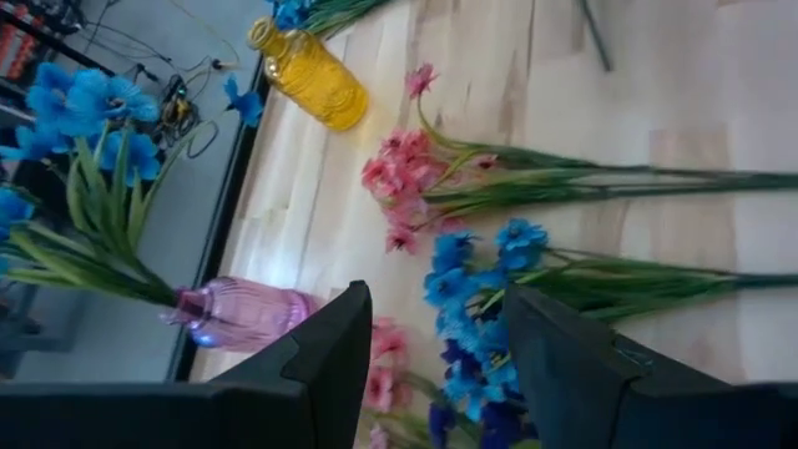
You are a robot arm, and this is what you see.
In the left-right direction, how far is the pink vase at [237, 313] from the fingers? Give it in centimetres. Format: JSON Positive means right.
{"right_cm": -14.3}
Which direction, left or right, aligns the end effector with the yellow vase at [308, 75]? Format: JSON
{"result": "left"}
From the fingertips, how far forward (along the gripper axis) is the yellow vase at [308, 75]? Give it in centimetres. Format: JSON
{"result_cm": 31.8}
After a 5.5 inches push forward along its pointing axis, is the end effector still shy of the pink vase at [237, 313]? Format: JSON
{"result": true}
